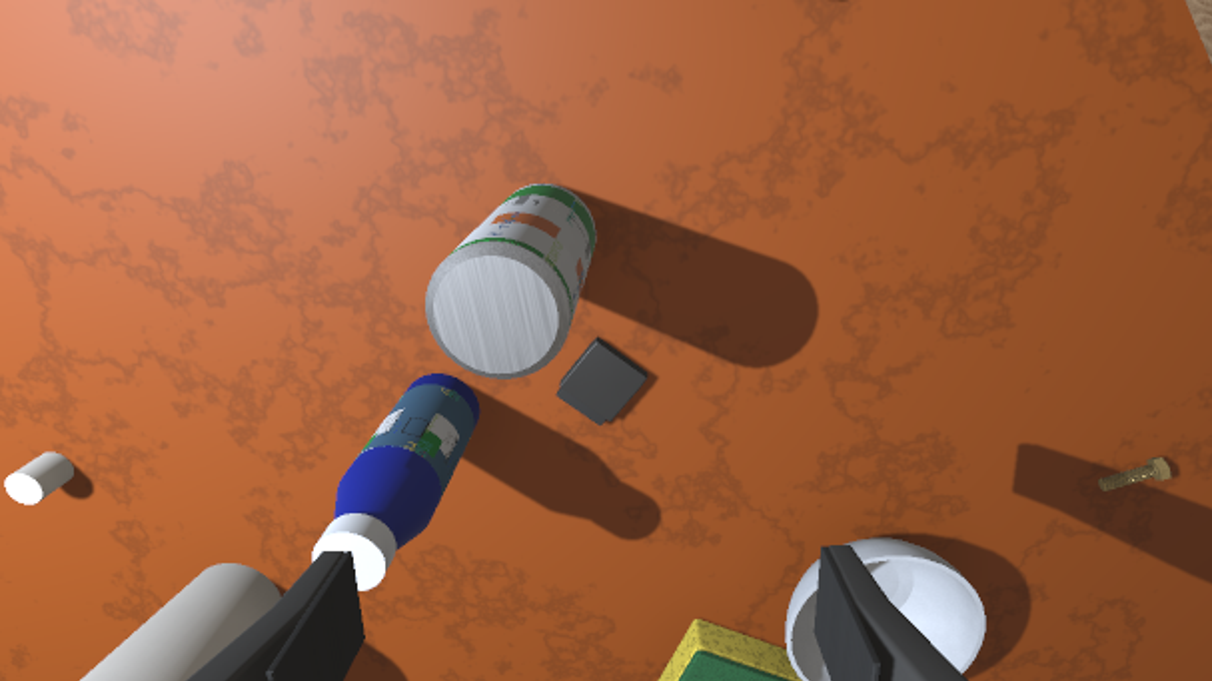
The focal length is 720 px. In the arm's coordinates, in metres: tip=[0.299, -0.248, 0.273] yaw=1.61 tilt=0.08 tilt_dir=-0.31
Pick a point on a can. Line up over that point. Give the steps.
Can: pixel (514, 284)
Spot straight below the gripper: (628, 265)
Gap right in the picture ≈ -0.036 m
Gap up in the picture ≈ 0.030 m (measured parallel to the ground, though from here the point appears below the landing spot)
Picture right, in the arm's axes = (cos(yaw), sin(yaw)) = (cos(1.61), sin(1.61)) = (-0.039, 0.999)
Picture up, in the arm's axes = (-sin(yaw), cos(yaw)) = (-0.999, -0.039)
Move = gap right × picture right + gap up × picture up = -0.036 × (-0.039, 0.999) + 0.030 × (-0.999, -0.039) = (-0.029, -0.037) m
Goal = tip + move = (0.299, -0.248) + (-0.029, -0.037) = (0.270, -0.285) m
Length of the move = √((-0.029)² + (-0.037)²) = 0.047 m
Already lined up (within 0.02 m)? 0.047 ≥ 0.02, so no
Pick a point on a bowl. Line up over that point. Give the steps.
Bowl: pixel (909, 592)
Spot straight below the gripper: (628, 265)
Gap right in the picture ≈ 0.178 m
Gap up in the picture ≈ -0.216 m
Picture right, in the arm's axes = (cos(yaw), sin(yaw)) = (cos(1.61), sin(1.61)) = (-0.039, 0.999)
Picture up, in the arm's axes = (-sin(yaw), cos(yaw)) = (-0.999, -0.039)
Move = gap right × picture right + gap up × picture up = 0.178 × (-0.039, 0.999) + (-0.216) × (-0.999, -0.039) = (0.209, 0.186) m
Goal = tip + move = (0.299, -0.248) + (0.209, 0.186) = (0.508, -0.062) m
Length of the move = √(0.209² + 0.186²) = 0.280 m
Already lined up (within 0.02 m)? 0.280 ≥ 0.02, so no
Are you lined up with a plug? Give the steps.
Plug: pixel (602, 382)
Spot straight below the gripper: (628, 265)
Gap right in the picture ≈ -0.016 m
Gap up in the picture ≈ -0.064 m
Picture right, in the arm's axes = (cos(yaw), sin(yaw)) = (cos(1.61), sin(1.61)) = (-0.039, 0.999)
Picture up, in the arm's axes = (-sin(yaw), cos(yaw)) = (-0.999, -0.039)
Move = gap right × picture right + gap up × picture up = -0.016 × (-0.039, 0.999) + (-0.064) × (-0.999, -0.039) = (0.065, -0.013) m
Goal = tip + move = (0.299, -0.248) + (0.065, -0.013) = (0.364, -0.261) m
Length of the move = √(0.065² + (-0.013)²) = 0.066 m
Lined up (within 0.02 m)? 0.066 ≥ 0.02, so no
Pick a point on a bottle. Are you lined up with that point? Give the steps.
Bottle: pixel (400, 476)
Spot straight below the gripper: (628, 265)
Gap right in the picture ≈ -0.100 m
Gap up in the picture ≈ -0.068 m
Picture right, in the arm's axes = (cos(yaw), sin(yaw)) = (cos(1.61), sin(1.61)) = (-0.039, 0.999)
Picture up, in the arm's axes = (-sin(yaw), cos(yaw)) = (-0.999, -0.039)
Move = gap right × picture right + gap up × picture up = -0.100 × (-0.039, 0.999) + (-0.068) × (-0.999, -0.039) = (0.072, -0.097) m
Goal = tip + move = (0.299, -0.248) + (0.072, -0.097) = (0.371, -0.345) m
Length of the move = √(0.072² + (-0.097)²) = 0.121 m
Lined up (within 0.02 m)? 0.121 ≥ 0.02, so no
